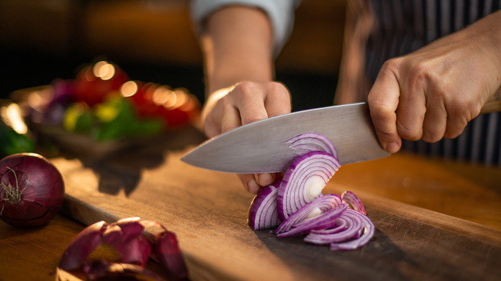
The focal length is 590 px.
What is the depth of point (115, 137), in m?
0.767
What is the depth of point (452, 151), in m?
0.777
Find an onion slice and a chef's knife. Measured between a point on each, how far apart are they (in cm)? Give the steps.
Onion slice: at (304, 181), depth ≈ 52.0 cm
Chef's knife: at (280, 129), depth ≈ 53.4 cm
Difference across the image ≈ 5.0 cm
Depth difference = 53.4 - 52.0 = 1.4 cm
Straight-line distance = sqrt(difference across the image^2 + depth difference^2) = sqrt(5.0^2 + 1.4^2) = 5.2 cm
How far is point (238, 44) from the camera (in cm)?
70.7
